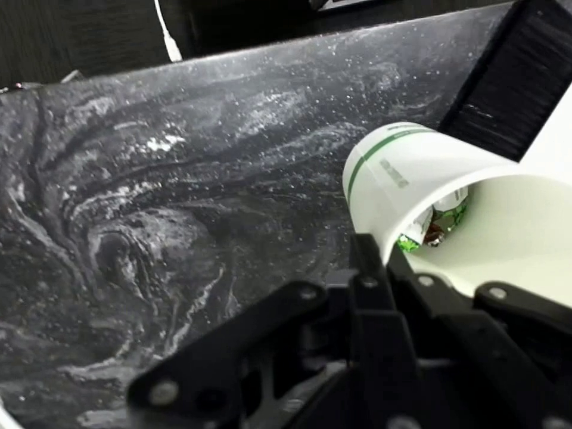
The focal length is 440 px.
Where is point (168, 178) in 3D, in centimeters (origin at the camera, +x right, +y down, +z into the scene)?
(-9.3, -2.9, 34.6)

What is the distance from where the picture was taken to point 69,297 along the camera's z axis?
0.360m

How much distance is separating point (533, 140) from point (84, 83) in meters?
0.353

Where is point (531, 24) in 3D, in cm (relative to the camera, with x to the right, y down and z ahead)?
(19.3, -14.9, 34.1)

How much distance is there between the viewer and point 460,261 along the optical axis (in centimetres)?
22.5

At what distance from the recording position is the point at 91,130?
1.078 feet

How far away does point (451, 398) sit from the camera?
0.281 feet

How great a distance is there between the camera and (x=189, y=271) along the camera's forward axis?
1.209 feet

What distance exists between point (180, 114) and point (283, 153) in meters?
0.085

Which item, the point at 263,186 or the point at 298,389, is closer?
the point at 298,389

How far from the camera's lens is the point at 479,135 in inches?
14.12

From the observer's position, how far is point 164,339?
0.382 m

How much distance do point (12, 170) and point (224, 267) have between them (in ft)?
0.576

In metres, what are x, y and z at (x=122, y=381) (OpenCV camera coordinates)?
(-0.144, 0.147, 0.386)

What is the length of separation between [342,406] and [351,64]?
304 mm

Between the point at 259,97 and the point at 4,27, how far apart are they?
991 millimetres

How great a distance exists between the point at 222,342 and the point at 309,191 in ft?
0.890

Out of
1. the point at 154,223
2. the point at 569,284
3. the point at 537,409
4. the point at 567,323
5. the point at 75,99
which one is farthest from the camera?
the point at 154,223

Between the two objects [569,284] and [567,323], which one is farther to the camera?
[569,284]

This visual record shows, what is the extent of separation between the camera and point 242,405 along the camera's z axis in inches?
3.60

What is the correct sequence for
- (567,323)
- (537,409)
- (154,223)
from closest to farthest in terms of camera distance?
(537,409) → (567,323) → (154,223)

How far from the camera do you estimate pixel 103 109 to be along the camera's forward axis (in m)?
0.326

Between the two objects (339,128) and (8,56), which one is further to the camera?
(8,56)
